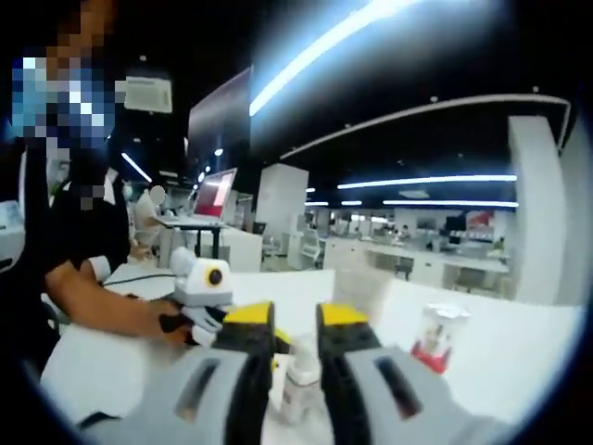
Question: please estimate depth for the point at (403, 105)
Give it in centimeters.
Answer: 201.6 centimeters

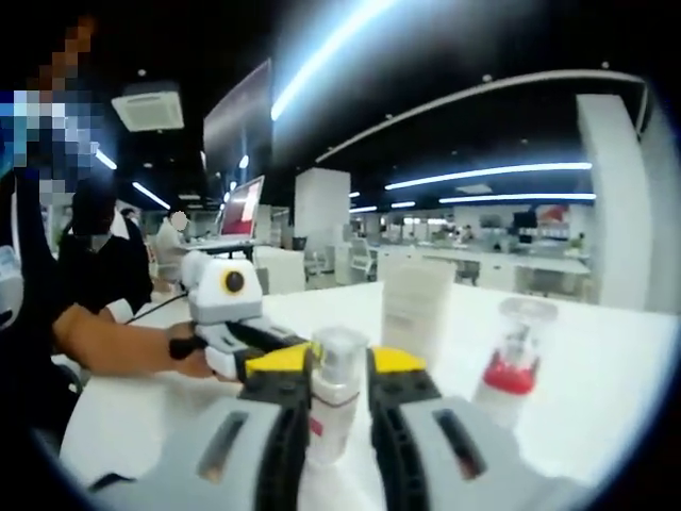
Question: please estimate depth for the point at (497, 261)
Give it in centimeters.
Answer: 181.2 centimeters

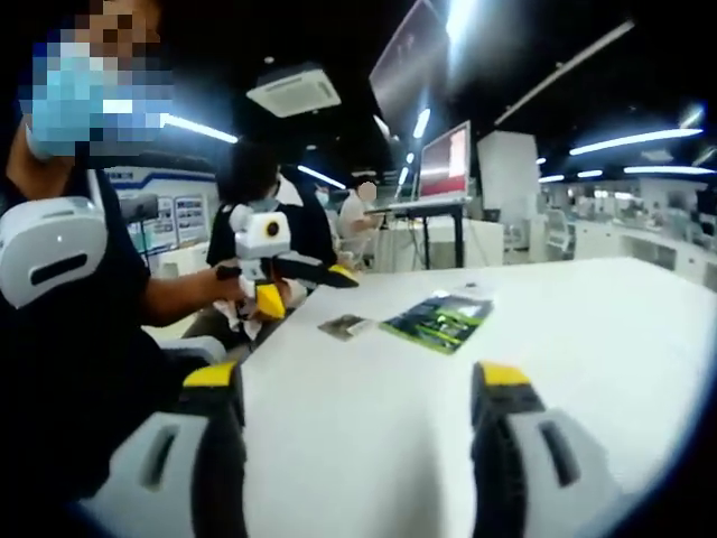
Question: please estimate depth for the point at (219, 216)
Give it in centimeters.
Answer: 79.6 centimeters

